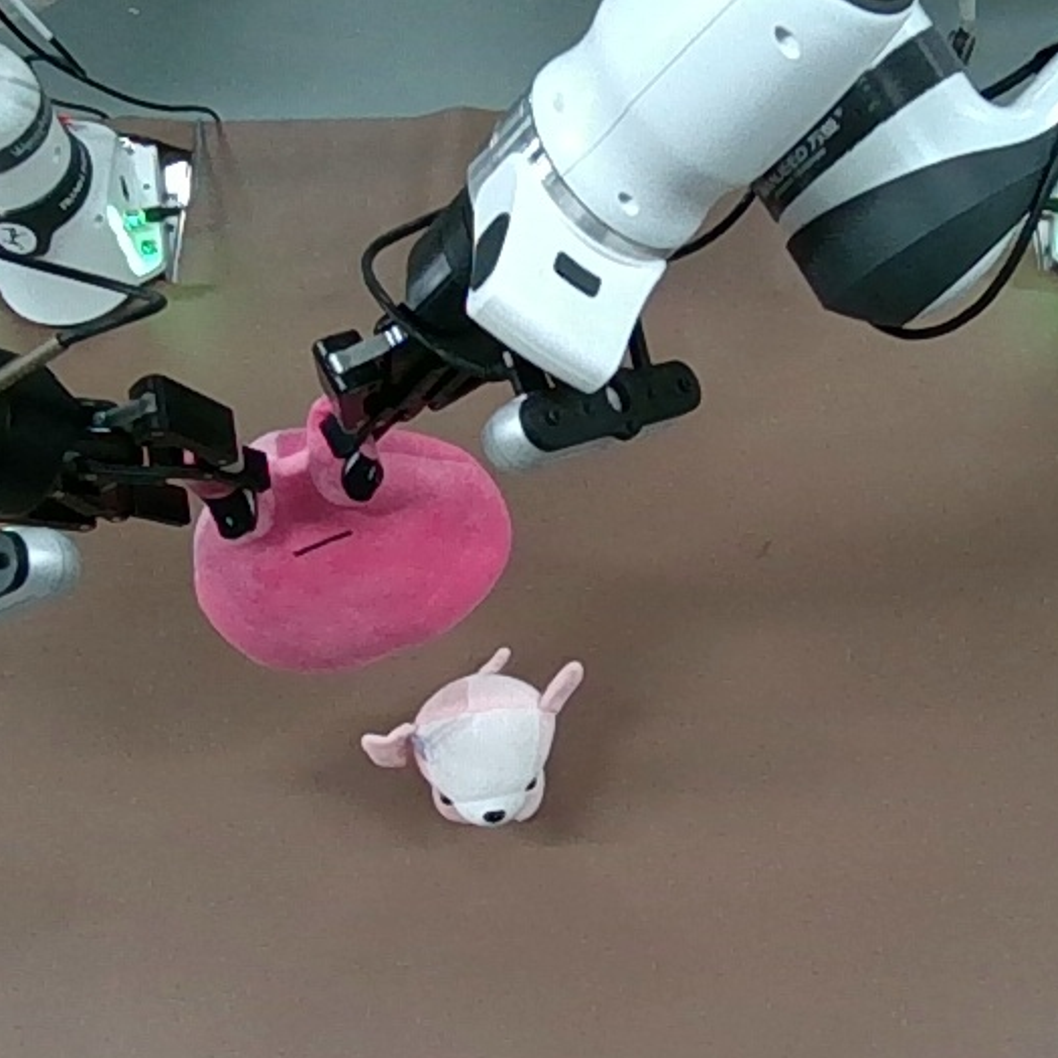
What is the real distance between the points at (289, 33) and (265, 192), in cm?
138.8
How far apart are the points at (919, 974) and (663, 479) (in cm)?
49.8
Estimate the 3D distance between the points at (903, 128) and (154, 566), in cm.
85.9
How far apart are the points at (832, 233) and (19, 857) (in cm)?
86.7
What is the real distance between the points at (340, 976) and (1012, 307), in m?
0.883
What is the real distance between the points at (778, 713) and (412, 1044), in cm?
41.0
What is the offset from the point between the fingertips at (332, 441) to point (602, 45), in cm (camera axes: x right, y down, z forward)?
14.2, -9.6, -22.0
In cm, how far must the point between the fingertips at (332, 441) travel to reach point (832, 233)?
28.7
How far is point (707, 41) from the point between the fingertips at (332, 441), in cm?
31.6
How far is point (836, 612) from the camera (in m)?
1.176
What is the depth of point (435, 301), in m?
0.579
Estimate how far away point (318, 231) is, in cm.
133.4
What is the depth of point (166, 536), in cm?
121.2
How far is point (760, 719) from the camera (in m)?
1.141
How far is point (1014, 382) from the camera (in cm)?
126.0
